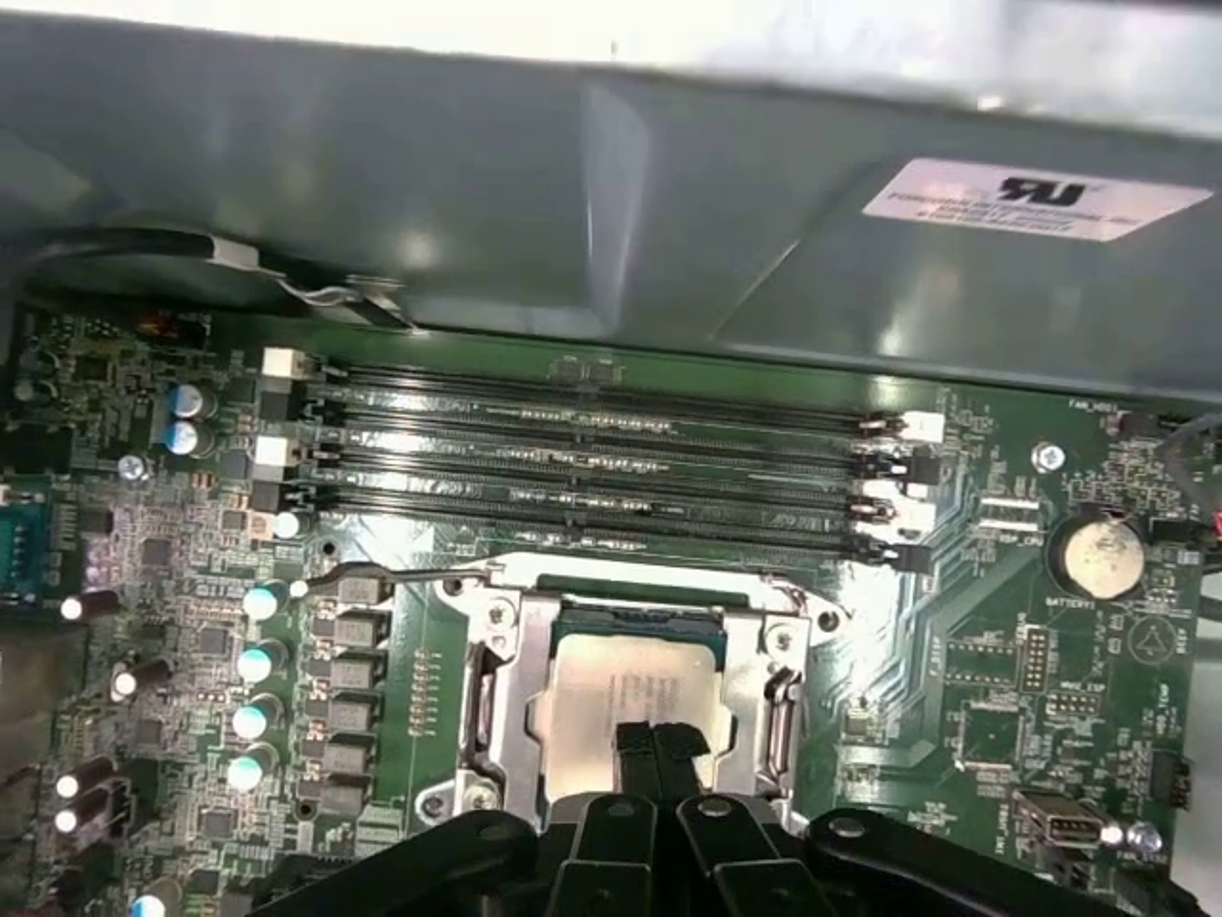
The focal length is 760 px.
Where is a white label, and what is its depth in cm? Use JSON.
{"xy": [948, 191], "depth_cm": 8.0}
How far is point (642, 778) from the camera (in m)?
0.14
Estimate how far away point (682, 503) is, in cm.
18.8
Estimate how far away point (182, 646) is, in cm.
18.8
